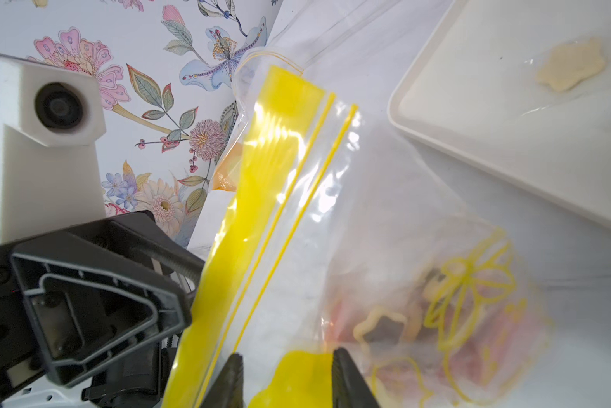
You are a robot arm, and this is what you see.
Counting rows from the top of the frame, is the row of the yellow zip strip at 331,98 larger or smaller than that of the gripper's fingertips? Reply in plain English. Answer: The row number is smaller for the yellow zip strip at 331,98.
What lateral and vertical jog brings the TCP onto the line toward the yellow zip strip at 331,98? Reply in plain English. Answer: 1.4 centimeters right and 8.4 centimeters up.
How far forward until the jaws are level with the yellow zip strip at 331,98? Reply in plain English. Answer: Looks like 2.3 centimeters.
